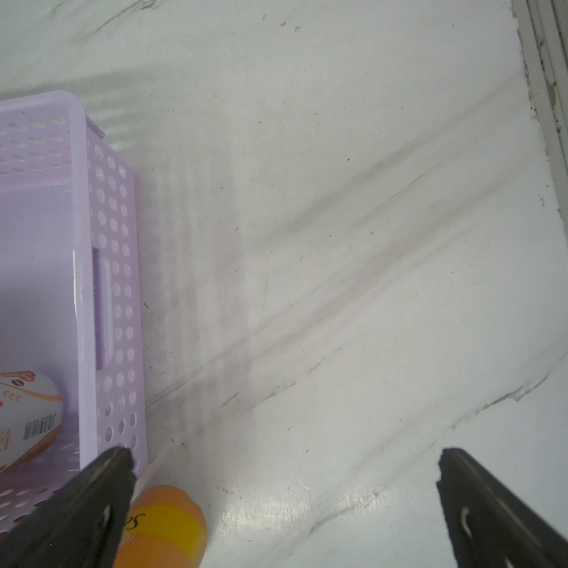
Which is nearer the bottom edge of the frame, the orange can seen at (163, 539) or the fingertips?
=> The orange can seen at (163, 539) is nearer the bottom of the frame than the fingertips.
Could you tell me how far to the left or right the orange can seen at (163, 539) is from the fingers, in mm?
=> With respect to the gripper tips, the lateral displacement of the orange can seen at (163, 539) is 76 mm to the left.
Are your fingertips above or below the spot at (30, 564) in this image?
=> In the image, the fingertips are above the spot at (30, 564).
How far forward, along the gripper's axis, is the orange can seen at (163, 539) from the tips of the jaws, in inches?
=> Measured along the approach axis, the fingertips are short of the orange can seen at (163, 539) by 1.9 in.
